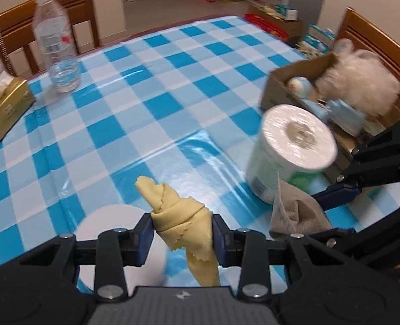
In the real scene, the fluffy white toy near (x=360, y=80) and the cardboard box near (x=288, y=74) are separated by 5.3 inches, point to point.
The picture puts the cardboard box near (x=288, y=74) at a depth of 16.1 inches.
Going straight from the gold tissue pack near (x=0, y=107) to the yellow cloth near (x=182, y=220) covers 16.6 inches.
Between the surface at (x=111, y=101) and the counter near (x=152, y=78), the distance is 3.8 inches.
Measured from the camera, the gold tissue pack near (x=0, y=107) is 13.0 inches away.
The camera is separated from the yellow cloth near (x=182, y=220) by 5.4 inches.
